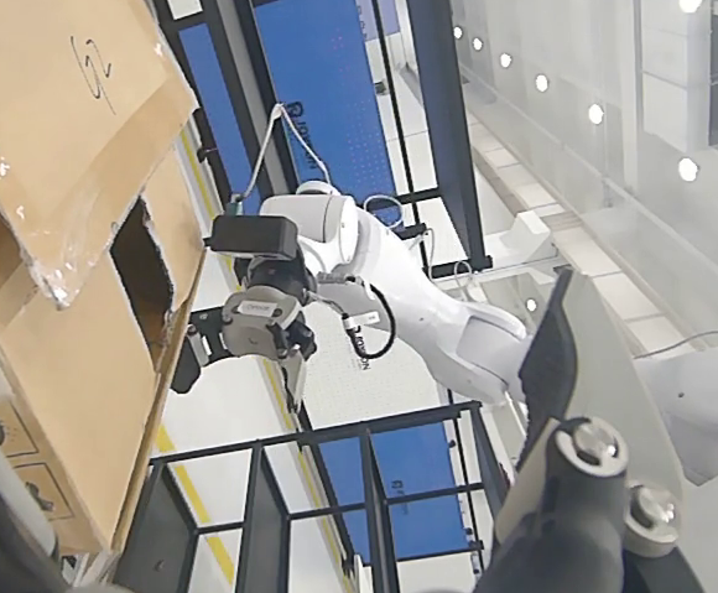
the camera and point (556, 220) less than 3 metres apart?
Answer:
No
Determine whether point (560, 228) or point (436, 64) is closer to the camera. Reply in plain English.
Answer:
Measured from the camera, the closer of point (560, 228) and point (436, 64) is point (436, 64).
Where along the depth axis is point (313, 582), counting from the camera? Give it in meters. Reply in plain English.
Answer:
The z-distance from the camera to point (313, 582) is 3.7 metres.
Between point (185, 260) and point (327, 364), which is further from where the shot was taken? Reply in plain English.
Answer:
Of point (327, 364) and point (185, 260), the one sitting further away is point (327, 364).
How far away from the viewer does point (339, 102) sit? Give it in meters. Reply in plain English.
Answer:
Point (339, 102) is at a depth of 3.1 metres.
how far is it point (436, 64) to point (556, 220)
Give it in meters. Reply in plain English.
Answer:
Measured in 3D, the distance from point (436, 64) to point (556, 220) is 5.8 metres.
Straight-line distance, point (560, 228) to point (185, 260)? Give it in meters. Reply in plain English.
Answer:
The Euclidean distance from point (560, 228) to point (185, 260) measures 6.4 metres.
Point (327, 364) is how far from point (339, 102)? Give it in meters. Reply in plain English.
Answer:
The straight-line distance between point (339, 102) and point (327, 364) is 1.7 metres.
